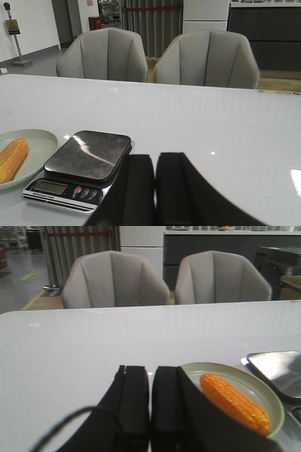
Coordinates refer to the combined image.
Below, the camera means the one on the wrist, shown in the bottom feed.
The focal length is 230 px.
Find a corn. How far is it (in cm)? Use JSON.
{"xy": [233, 400], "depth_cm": 35.7}
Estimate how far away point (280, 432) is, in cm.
35.2
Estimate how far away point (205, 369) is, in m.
0.48
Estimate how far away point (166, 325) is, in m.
0.75
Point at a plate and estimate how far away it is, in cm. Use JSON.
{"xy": [267, 401], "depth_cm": 39.1}
